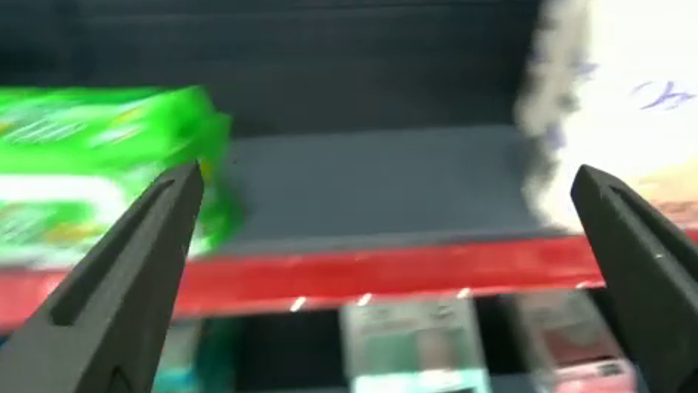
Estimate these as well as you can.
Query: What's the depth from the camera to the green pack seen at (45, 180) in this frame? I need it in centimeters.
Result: about 27.0 centimeters
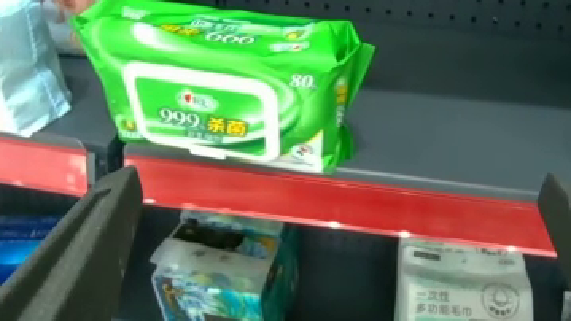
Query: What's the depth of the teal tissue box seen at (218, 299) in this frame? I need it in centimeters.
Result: about 66.3 centimeters
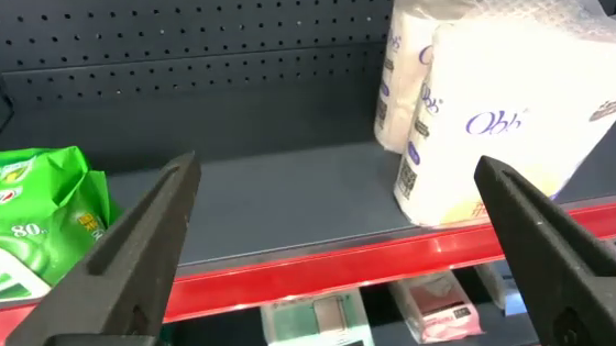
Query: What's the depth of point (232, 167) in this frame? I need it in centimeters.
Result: about 38.9 centimeters
